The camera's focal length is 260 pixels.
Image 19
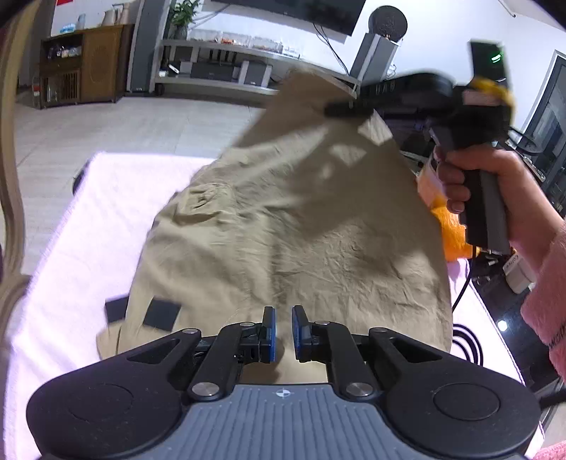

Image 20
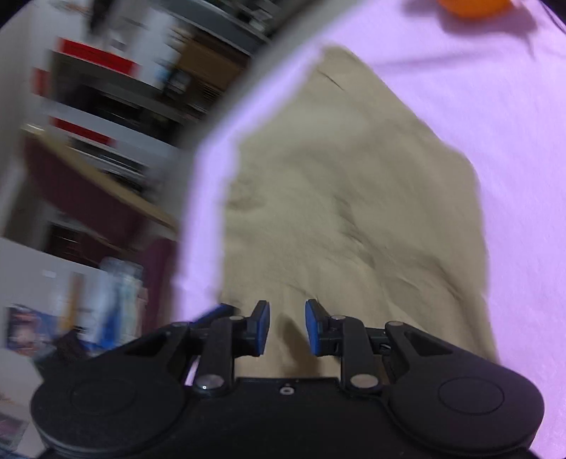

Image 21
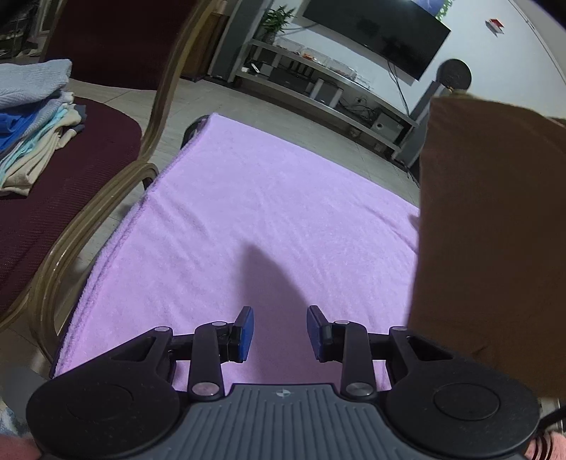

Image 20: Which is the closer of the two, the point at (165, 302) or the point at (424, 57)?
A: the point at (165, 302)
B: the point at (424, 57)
B
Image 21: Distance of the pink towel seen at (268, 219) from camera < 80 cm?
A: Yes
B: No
A
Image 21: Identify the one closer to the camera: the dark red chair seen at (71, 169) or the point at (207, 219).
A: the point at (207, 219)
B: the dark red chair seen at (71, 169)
B
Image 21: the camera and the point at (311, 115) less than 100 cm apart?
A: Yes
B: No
B
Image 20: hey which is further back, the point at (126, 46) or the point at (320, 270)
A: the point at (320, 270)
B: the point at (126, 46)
B
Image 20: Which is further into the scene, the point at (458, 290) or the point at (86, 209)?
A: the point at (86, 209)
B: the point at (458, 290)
A
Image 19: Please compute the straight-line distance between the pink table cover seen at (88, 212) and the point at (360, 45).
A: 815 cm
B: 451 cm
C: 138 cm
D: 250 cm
D
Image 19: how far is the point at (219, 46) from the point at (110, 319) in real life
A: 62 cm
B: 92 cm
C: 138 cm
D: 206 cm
D
